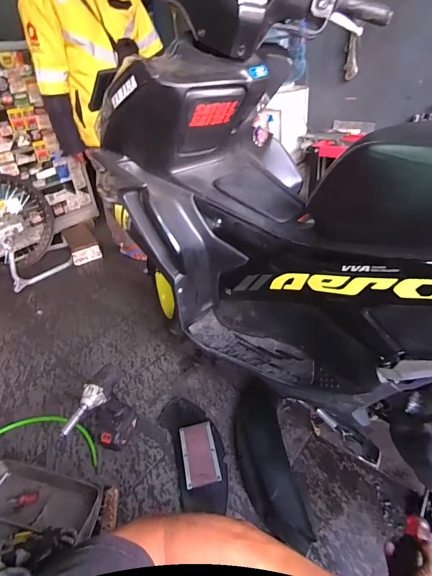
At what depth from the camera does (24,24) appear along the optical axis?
118.1cm

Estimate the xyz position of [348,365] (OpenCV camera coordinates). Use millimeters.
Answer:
(246, 144, 621)

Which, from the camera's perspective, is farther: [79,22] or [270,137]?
[79,22]

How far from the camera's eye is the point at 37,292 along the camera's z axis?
62.34 inches

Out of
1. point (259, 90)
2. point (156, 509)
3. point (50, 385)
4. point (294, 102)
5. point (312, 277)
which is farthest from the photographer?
point (294, 102)

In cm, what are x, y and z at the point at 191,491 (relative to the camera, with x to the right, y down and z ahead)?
(-5.9, 50.0, 81.8)

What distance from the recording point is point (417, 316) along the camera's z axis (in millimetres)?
466

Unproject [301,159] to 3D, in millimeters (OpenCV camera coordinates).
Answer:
(399, -599, 1557)

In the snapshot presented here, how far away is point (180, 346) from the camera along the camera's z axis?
1.24m

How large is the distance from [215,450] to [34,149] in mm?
1752

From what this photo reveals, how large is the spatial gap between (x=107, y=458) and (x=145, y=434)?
114mm

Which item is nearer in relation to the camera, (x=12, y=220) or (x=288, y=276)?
(x=288, y=276)

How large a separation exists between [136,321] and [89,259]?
59.3cm

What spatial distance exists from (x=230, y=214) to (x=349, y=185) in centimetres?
26.5

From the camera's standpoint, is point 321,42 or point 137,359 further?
point 321,42

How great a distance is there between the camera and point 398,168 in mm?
489

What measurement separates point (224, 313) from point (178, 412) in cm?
33.7

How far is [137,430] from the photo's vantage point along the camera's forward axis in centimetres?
97.5

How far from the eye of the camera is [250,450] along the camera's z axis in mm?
852

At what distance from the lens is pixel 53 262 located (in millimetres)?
1779

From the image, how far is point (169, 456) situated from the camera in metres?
0.91

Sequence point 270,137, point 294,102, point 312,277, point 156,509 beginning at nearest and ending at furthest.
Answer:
1. point 312,277
2. point 156,509
3. point 270,137
4. point 294,102

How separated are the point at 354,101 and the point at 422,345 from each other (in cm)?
132.7
